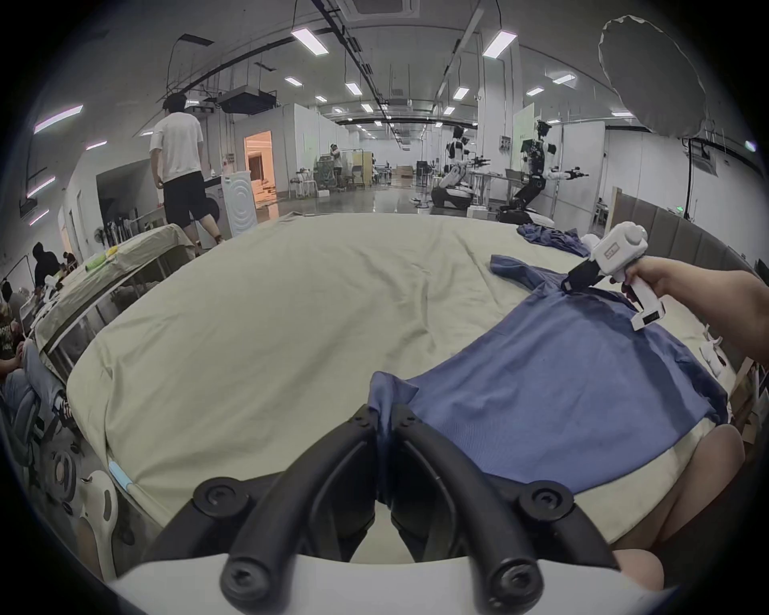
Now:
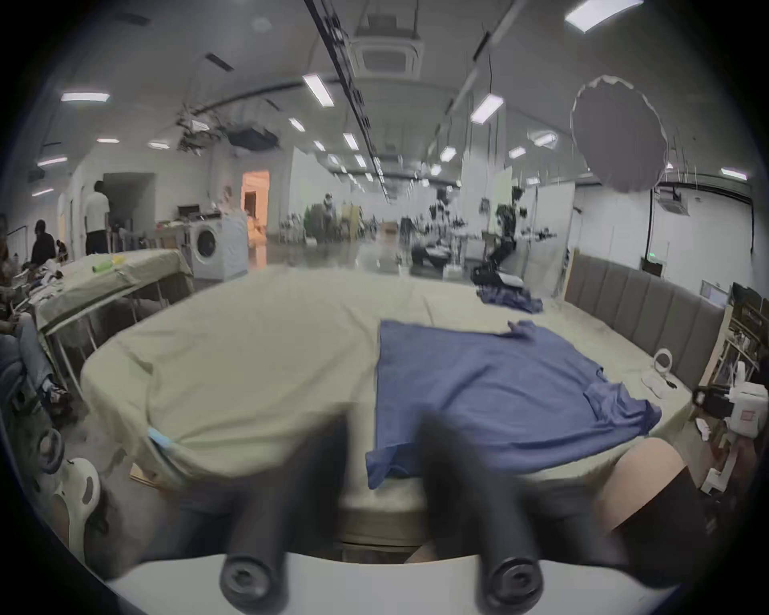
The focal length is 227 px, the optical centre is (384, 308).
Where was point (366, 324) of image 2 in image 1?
[388, 271]
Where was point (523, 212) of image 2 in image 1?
[551, 147]
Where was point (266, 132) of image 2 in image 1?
[261, 93]
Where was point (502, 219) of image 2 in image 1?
[529, 156]
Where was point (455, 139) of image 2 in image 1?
[467, 78]
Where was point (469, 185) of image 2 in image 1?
[487, 124]
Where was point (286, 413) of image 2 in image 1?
[262, 438]
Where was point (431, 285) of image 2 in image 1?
[463, 222]
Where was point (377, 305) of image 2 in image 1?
[400, 247]
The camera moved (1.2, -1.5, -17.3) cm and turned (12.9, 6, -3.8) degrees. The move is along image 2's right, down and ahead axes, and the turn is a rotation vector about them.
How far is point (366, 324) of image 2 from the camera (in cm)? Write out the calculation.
In image 1: (388, 271)
Lens distortion: small
Without the rotation = (388, 271) rotated by (-12.9, -6, 3.8) degrees = (365, 322)
Parallax in y = 322 − 324 = -2 px, too small to triangulate
Estimated depth ≈ 61.7 cm
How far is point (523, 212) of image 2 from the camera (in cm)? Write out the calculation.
In image 1: (551, 147)
Lens distortion: too large to triangulate
Estimated depth ≈ 229.4 cm
